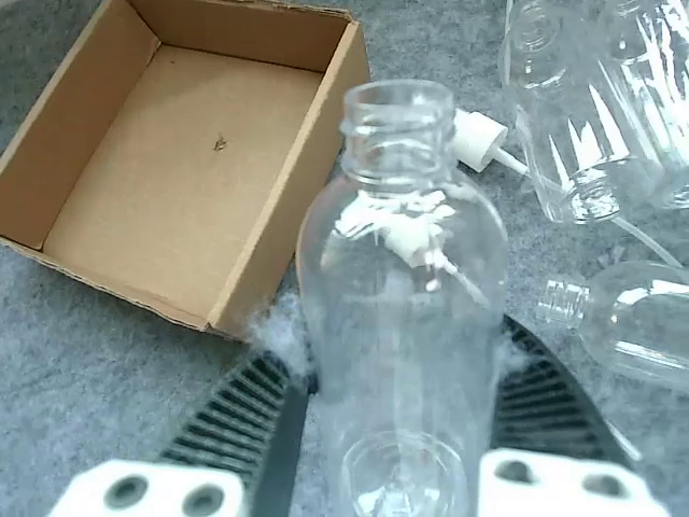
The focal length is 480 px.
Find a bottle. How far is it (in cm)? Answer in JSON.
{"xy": [630, 315], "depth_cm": 19.1}
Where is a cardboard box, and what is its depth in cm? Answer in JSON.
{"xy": [166, 166], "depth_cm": 26.9}
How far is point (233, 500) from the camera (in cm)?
7.4
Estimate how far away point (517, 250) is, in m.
0.210
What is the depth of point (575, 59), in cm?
23.4
